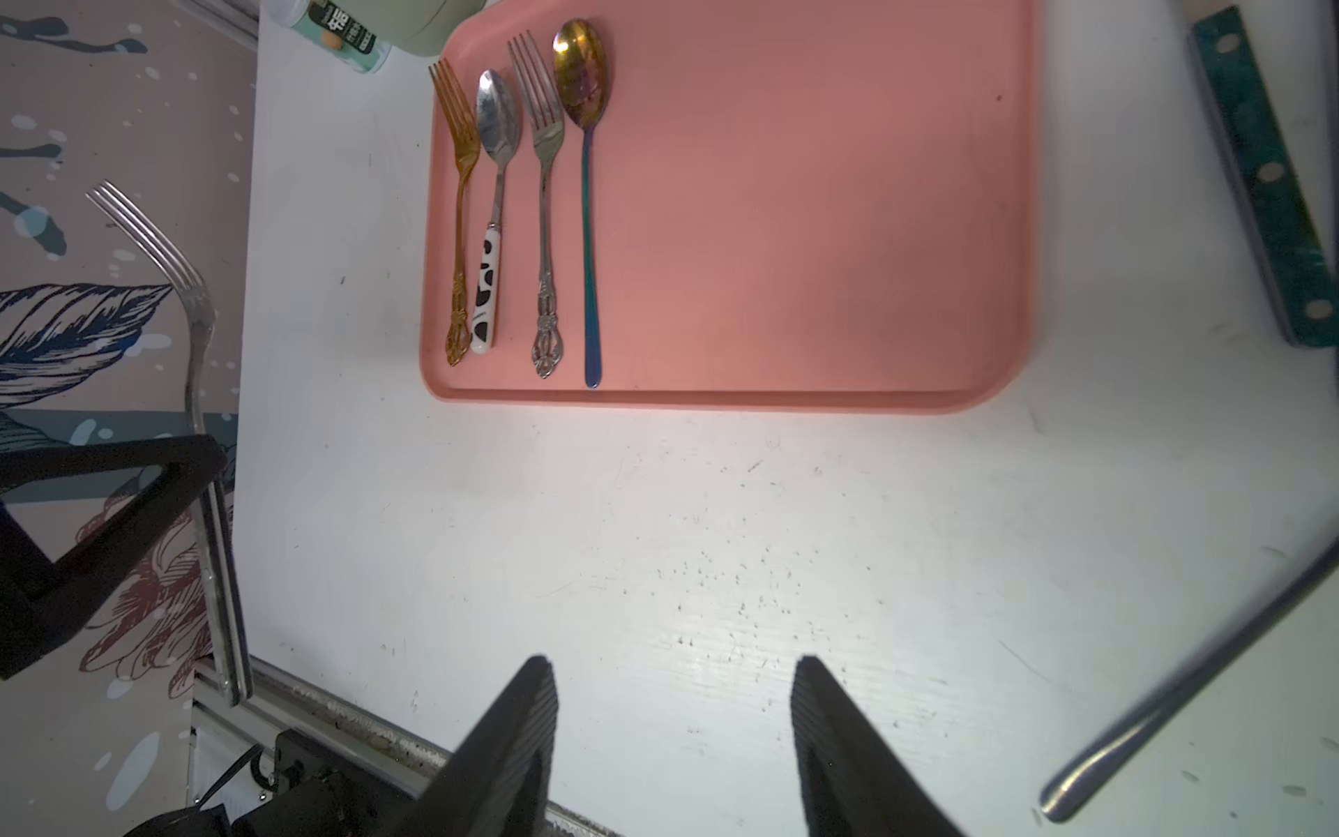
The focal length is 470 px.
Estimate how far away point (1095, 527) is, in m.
0.184
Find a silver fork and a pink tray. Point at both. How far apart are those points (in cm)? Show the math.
Silver fork: at (532, 68), depth ~ 31.9 cm
Pink tray: at (816, 161), depth ~ 23.9 cm
Difference across the image ~ 19.6 cm
Depth difference = 31.9 - 23.9 = 8.0 cm
Straight-line distance = sqrt(difference across the image**2 + depth difference**2) = sqrt(19.6**2 + 8.0**2) = 21.2 cm
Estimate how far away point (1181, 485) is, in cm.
17.4
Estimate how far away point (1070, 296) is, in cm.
19.1
